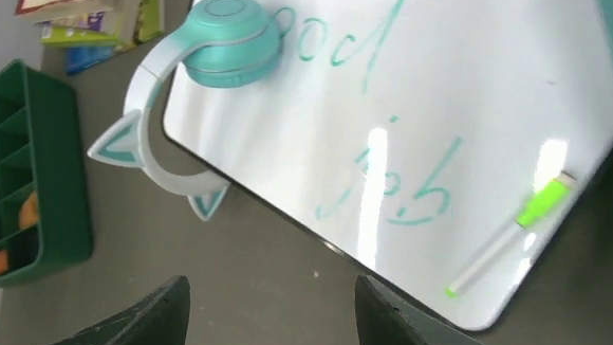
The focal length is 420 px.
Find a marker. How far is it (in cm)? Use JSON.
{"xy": [541, 203], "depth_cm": 26.3}
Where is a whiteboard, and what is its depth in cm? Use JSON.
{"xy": [464, 84], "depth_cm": 29.1}
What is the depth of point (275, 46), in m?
0.355
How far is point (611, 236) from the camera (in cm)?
30.5
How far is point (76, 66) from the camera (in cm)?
64.3
